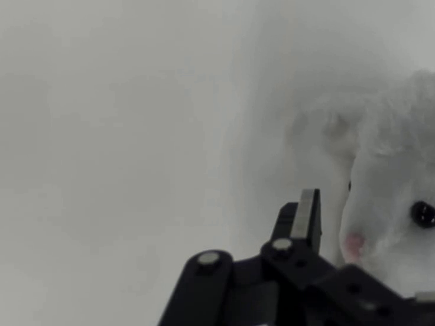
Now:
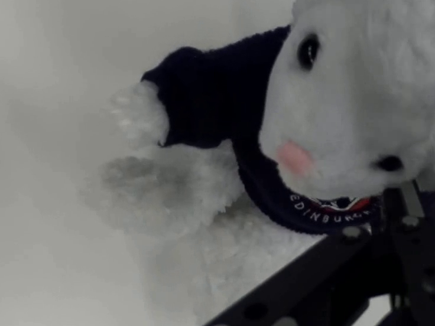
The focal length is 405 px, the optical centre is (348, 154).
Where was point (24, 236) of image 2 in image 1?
out of view
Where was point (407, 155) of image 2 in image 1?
moved
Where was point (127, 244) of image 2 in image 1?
out of view
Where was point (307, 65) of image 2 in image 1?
moved
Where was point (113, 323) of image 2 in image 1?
out of view
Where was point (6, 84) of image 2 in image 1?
out of view
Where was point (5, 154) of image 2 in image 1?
out of view
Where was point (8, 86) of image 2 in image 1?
out of view
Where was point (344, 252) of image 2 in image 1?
on the gripper
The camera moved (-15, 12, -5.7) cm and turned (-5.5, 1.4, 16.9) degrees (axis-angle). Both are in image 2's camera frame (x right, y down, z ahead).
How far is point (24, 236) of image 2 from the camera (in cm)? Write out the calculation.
Same point in image 1: out of view, so can't triangulate
Depth ≈ 28.5 cm
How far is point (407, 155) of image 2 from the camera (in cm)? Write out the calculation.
Same point in image 1: it moved, so can't triangulate
Depth ≈ 15.1 cm
